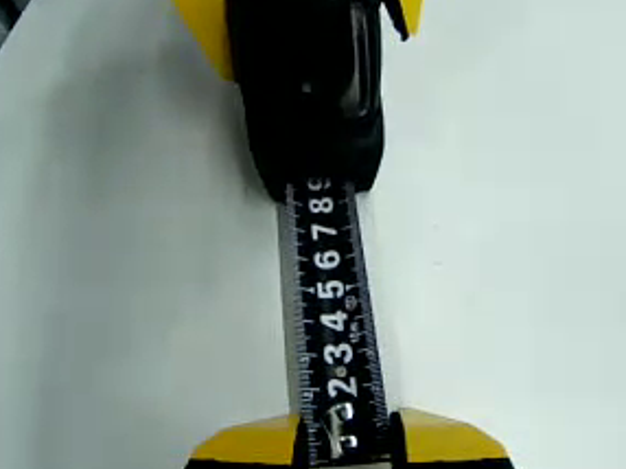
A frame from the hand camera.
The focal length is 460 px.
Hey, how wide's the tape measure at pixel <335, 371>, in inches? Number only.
1.0
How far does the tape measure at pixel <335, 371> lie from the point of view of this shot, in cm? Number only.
12.4
